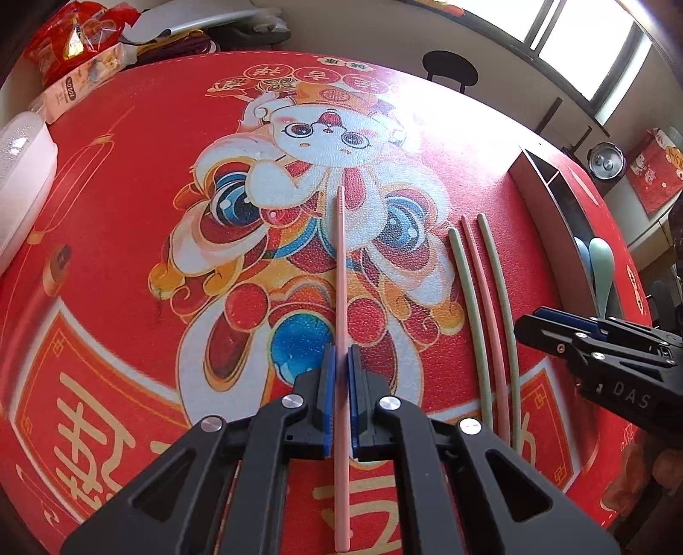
[request] For the spot at pixel [319, 392] and the spot at pixel [208, 276], whose distance to the camera is larger?
(A) the spot at pixel [319, 392]
(B) the spot at pixel [208, 276]
[reply] B
[request] Roughly how much farther back than the spot at pixel [411, 410] is the spot at pixel [195, 144]?
(A) 11.0 cm
(B) 5.1 cm
(C) 51.8 cm
(D) 23.8 cm
[reply] A
[request] how far away is the spot at pixel [300, 79] from the camera in this shot
(A) 27.7 cm
(B) 77.4 cm
(C) 129.4 cm
(D) 46.3 cm
[reply] A
[request] distance camera the spot at pixel [364, 207]
(A) 37.1 cm
(B) 18.2 cm
[reply] B
[request] How far away from the viewer does the spot at pixel [438, 407] sit?
(A) 3.7 cm
(B) 6.9 cm
(C) 12.9 cm
[reply] C
[request] Not the pixel distance, the real one: how far is the spot at pixel [300, 79] from the spot at pixel [319, 392]?
(A) 67.5 cm
(B) 37.3 cm
[reply] B
[request] Any idea how far the spot at pixel [438, 407] is from the spot at pixel [208, 276]?
(A) 7.6 cm
(B) 29.7 cm
(C) 15.0 cm
[reply] C
